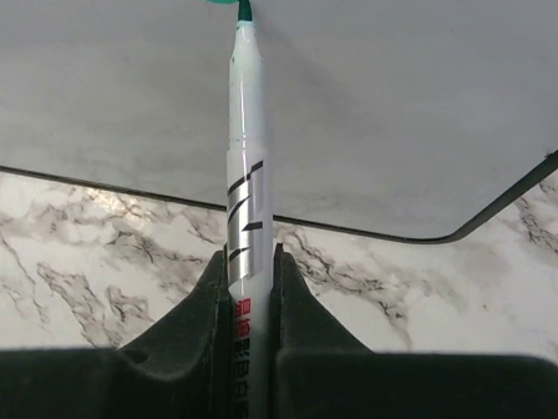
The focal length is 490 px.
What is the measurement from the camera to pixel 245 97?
0.348ft

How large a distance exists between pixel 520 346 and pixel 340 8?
223 mm

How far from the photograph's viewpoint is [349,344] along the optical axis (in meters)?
0.083

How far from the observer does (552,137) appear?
0.151 m

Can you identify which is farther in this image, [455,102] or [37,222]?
[37,222]

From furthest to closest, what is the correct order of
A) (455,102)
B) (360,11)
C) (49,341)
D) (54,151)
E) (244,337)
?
(49,341), (54,151), (455,102), (360,11), (244,337)

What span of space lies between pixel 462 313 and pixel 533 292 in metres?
0.039

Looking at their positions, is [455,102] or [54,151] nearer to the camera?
[455,102]

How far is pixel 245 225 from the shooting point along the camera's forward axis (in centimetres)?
10.5

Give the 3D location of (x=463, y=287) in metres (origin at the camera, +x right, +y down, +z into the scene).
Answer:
(0.098, 0.041, 0.259)

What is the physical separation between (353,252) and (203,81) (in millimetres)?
139

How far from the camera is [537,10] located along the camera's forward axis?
105 millimetres

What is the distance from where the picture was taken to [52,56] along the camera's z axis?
153 mm

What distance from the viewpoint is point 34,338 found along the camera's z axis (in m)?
0.277

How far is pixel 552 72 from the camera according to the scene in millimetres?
123

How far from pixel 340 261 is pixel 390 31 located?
160 mm

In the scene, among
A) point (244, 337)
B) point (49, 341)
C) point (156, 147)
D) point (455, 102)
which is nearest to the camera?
point (244, 337)

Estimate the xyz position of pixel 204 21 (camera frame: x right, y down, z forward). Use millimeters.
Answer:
(-19, -48, 125)

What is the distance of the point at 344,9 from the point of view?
113 mm

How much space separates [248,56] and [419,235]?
0.171m

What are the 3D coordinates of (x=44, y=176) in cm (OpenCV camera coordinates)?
(-12.8, -1.8, 26.5)

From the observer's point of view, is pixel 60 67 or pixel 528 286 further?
pixel 528 286

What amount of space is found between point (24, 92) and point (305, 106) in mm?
107
